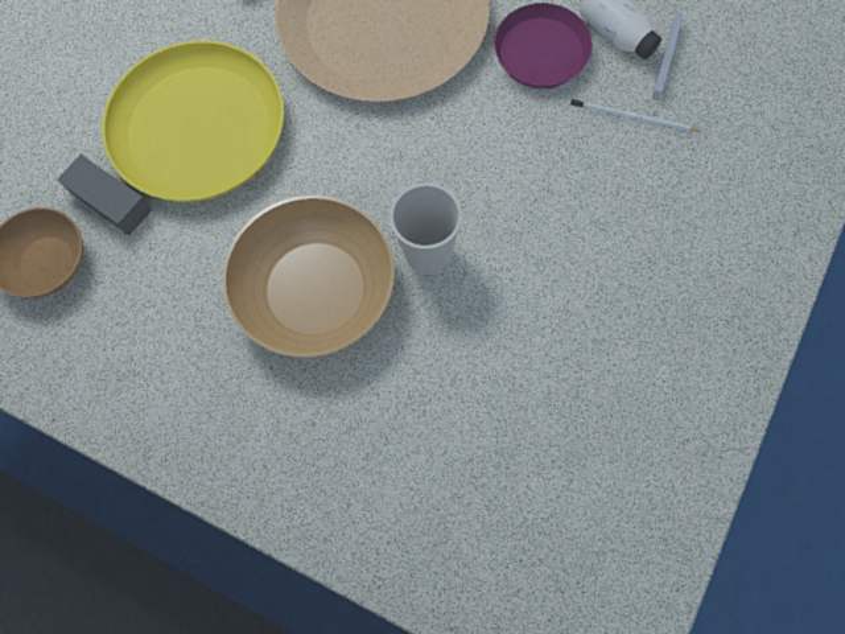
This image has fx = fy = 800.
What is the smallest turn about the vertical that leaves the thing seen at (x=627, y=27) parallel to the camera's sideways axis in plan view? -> 48°
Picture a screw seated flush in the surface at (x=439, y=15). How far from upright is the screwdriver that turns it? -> 0°
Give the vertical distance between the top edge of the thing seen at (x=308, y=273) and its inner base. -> 1.7 inches
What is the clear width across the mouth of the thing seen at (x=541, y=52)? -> 4.3 inches
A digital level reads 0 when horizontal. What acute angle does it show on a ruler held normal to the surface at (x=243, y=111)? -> 90°
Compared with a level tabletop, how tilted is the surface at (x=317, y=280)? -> 0°
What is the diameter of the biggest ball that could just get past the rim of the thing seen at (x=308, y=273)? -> 6.6 inches
